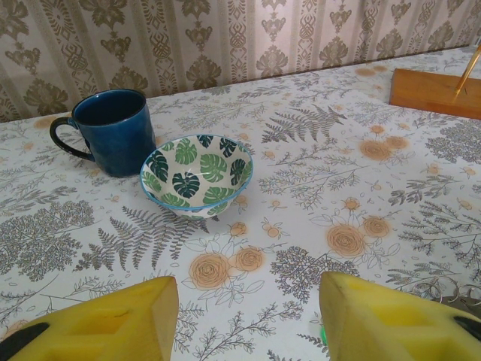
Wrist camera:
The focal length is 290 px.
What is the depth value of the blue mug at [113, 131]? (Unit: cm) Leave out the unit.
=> 33.5
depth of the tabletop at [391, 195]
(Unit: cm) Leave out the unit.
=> 35.7
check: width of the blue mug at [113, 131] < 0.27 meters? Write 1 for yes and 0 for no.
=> 1
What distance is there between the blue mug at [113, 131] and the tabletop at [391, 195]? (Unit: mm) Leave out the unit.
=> 340
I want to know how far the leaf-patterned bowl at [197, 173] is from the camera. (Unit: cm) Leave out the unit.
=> 37.3
